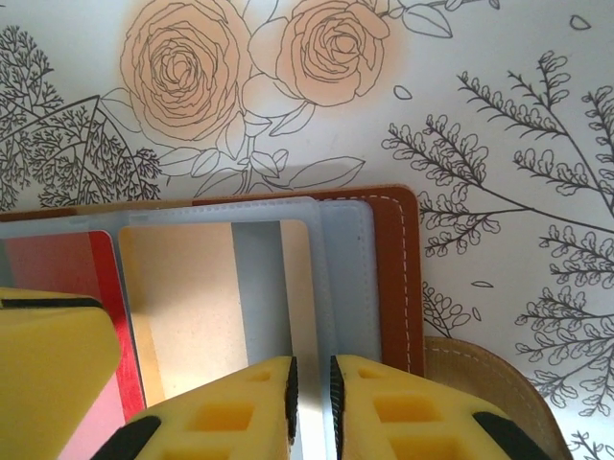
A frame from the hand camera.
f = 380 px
How far to the left or right of where the gripper is pointing is the brown strap at 459,364?
right 3.7cm

